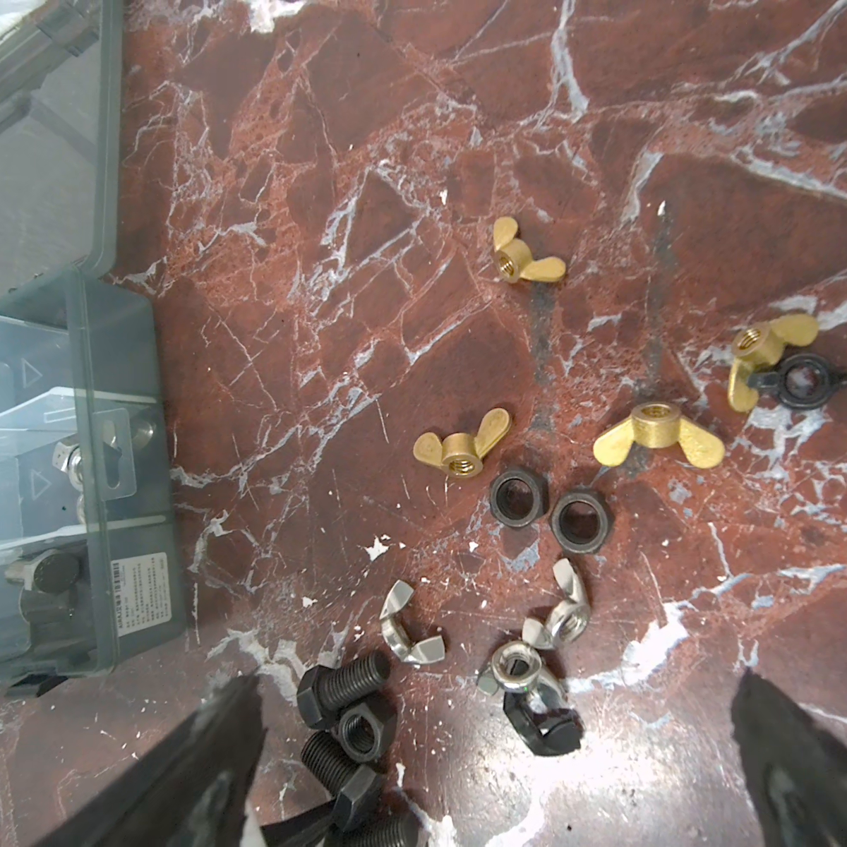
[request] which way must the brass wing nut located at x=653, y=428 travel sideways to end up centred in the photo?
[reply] left
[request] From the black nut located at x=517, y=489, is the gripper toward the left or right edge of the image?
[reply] left
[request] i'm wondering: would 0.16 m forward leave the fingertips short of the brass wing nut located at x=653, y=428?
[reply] no
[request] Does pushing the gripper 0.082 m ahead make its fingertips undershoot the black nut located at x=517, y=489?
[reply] yes
